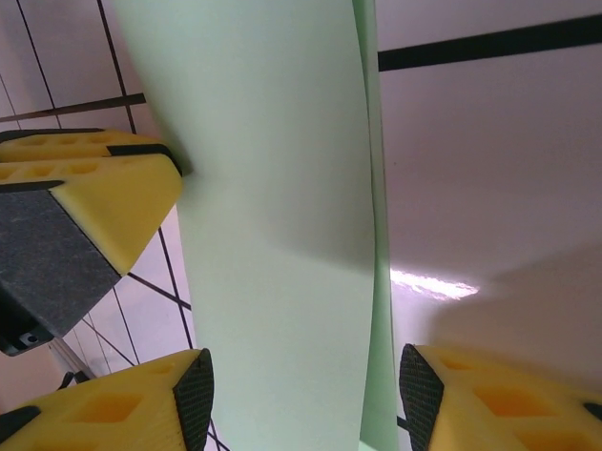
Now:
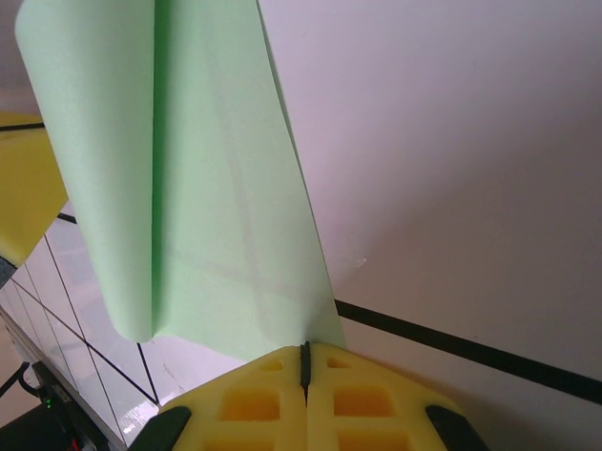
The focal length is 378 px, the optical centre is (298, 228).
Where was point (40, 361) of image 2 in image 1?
[81, 371]
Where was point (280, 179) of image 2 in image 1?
[361, 331]
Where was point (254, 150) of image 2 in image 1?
[340, 306]
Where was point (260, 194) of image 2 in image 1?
[342, 333]
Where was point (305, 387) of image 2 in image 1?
on the gripper
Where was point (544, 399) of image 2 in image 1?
out of view
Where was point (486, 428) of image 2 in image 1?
out of view
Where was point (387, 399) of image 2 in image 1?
on the gripper
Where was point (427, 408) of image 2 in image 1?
on the gripper
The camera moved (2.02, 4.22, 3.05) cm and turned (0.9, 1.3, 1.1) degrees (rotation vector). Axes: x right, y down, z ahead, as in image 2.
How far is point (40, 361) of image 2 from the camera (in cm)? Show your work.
Match in image 1: (81, 371)
Lens distortion: small
Corrected for the turn = (81, 371) rotated by (-0.9, -1.3, -1.1) degrees = (71, 384)
Disparity in x = 71 - 40 = 31 px
Pixels from centre = 71 - 298 = -227 px
Depth = (focal length · move right - pixels from centre · move ahead) / disparity = (378 · 2.02 - (-227) · 3.05) / 31 = (763.56 - (-692.35)) / 31 = 1455.91 / 31 = 47.0 cm
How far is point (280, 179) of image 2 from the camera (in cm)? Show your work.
Match in image 1: (361, 331)
Lens distortion: small
Corrected for the turn = (361, 331) rotated by (-0.9, -1.3, -1.1) degrees = (354, 336)
Disparity in y = 336 - 179 = 157 px
Pixels from centre = 336 - 228 = 108 px
Depth = (focal length · move down - pixels from centre · move ahead) / disparity = (378 · 4.22 - 108 · 3.05) / 157 = (1595.16 - 329.4) / 157 = 1265.76 / 157 = 8.1 cm
